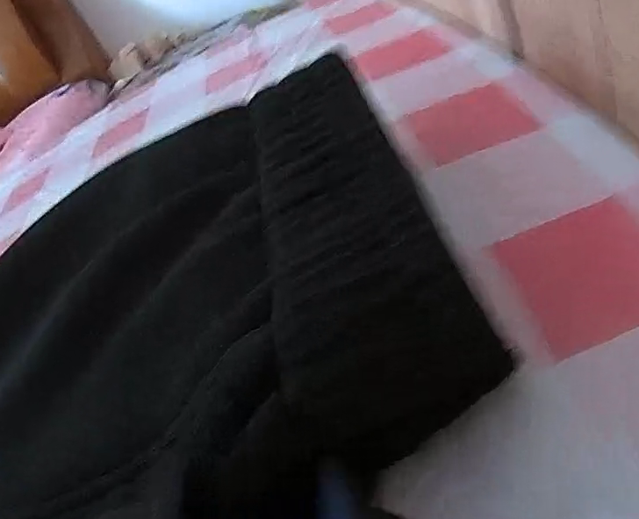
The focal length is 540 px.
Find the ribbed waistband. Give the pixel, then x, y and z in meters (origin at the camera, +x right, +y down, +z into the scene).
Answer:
(362, 247), at (0.013, -0.004, 0.158)

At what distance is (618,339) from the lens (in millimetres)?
141

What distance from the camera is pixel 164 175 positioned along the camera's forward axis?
0.845 ft

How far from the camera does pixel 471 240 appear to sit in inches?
7.57

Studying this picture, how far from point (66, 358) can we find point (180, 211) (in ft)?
0.258

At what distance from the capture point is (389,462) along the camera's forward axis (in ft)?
0.454

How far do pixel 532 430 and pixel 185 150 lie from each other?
206 mm

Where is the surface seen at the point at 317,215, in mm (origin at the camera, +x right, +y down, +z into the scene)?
(-1, -14, 176)

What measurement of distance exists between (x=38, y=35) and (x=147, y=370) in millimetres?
1702

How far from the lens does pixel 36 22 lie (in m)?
1.442

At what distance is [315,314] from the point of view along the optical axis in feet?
0.471

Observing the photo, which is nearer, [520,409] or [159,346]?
[520,409]

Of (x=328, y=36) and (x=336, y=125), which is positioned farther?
(x=328, y=36)

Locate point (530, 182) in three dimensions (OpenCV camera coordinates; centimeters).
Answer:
(8.4, -3.2, 20.3)

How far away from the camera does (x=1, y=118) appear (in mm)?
1502

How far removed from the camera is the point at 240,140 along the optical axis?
25.5 cm

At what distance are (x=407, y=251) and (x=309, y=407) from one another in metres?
0.053

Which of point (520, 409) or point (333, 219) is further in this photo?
point (333, 219)
